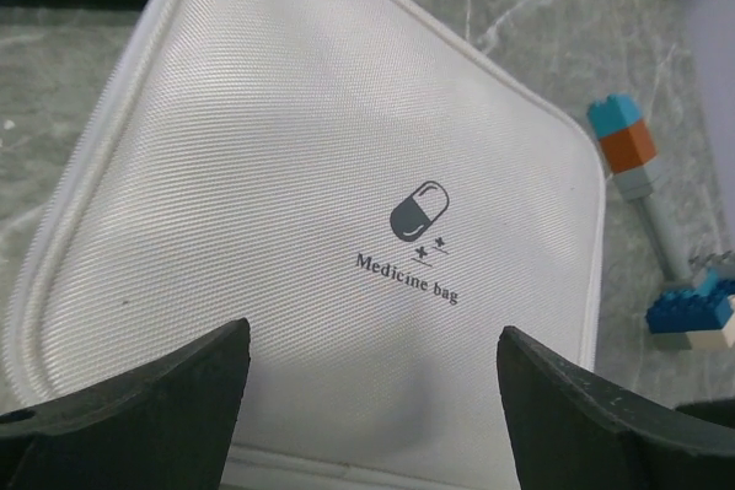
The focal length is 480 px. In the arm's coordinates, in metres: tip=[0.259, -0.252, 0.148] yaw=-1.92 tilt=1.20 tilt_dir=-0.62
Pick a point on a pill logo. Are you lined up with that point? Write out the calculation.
Pill logo: at (416, 213)
Going straight down, the gripper lands at: (315, 343)
Gap right in the picture ≈ 0.044 m
Gap up in the picture ≈ 0.061 m
Picture right, in the arm's axes = (cos(yaw), sin(yaw)) = (cos(-1.92), sin(-1.92)) = (-0.342, -0.940)
Picture up, in the arm's axes = (-sin(yaw), cos(yaw)) = (0.940, -0.342)
Move = gap right × picture right + gap up × picture up = 0.044 × (-0.342, -0.940) + 0.061 × (0.940, -0.342) = (0.042, -0.062) m
New position = tip + move = (0.259, -0.252) + (0.042, -0.062) = (0.301, -0.314) m
Length of the move = √(0.042² + (-0.062)²) = 0.075 m
Lined up (within 0.02 m)? 0.075 ≥ 0.02, so no
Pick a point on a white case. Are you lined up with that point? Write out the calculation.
White case: at (274, 113)
Going straight down, the gripper lands at: (315, 343)
Gap right in the picture ≈ -0.023 m
Gap up in the picture ≈ 0.089 m
Picture right, in the arm's axes = (cos(yaw), sin(yaw)) = (cos(-1.92), sin(-1.92)) = (-0.342, -0.940)
Picture up, in the arm's axes = (-sin(yaw), cos(yaw)) = (0.940, -0.342)
Move = gap right × picture right + gap up × picture up = -0.023 × (-0.342, -0.940) + 0.089 × (0.940, -0.342) = (0.092, -0.009) m
New position = tip + move = (0.259, -0.252) + (0.092, -0.009) = (0.351, -0.261) m
Length of the move = √(0.092² + (-0.009)²) = 0.092 m
Lined up (within 0.02 m)? 0.092 ≥ 0.02, so no
